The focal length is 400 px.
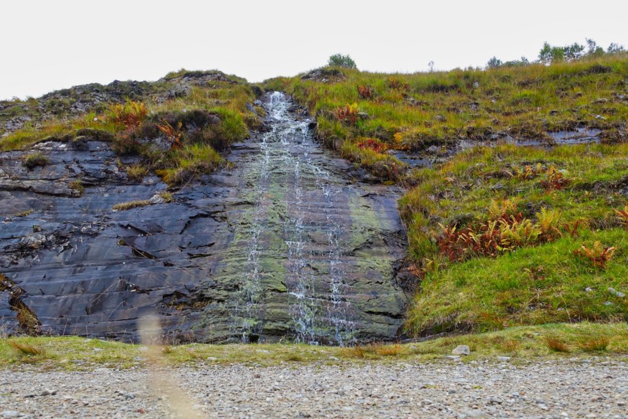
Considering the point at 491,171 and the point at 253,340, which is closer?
the point at 253,340

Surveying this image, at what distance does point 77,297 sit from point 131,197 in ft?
11.8

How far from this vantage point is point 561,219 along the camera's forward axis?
9.13 m

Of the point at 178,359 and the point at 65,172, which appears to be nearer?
the point at 178,359

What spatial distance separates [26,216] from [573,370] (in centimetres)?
1191

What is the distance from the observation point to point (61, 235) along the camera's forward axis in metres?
9.88

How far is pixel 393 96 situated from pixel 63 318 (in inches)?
613

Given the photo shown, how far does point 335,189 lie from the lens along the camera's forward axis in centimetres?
1221

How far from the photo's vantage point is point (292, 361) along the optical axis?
241 inches

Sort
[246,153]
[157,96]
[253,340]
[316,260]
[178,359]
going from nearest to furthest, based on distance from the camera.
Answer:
[178,359]
[253,340]
[316,260]
[246,153]
[157,96]

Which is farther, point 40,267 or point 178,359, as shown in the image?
point 40,267

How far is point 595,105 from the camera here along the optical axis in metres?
15.6

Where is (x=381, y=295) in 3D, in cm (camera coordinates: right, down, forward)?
(148, 191, 892)

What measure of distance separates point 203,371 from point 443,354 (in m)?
3.50

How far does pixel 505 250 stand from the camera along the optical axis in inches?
352

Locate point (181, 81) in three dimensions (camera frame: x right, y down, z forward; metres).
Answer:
(-7.10, -6.89, 21.70)

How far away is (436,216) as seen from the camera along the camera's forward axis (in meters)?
10.9

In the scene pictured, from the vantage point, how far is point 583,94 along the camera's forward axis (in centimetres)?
1681

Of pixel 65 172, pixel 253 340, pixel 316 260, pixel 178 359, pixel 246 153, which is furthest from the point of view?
pixel 246 153

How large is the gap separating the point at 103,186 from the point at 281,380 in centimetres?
919

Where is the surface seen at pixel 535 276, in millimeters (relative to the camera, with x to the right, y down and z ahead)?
(4323, 1316, 7879)

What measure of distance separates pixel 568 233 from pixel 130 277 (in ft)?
31.4

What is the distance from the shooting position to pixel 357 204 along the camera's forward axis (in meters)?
11.6
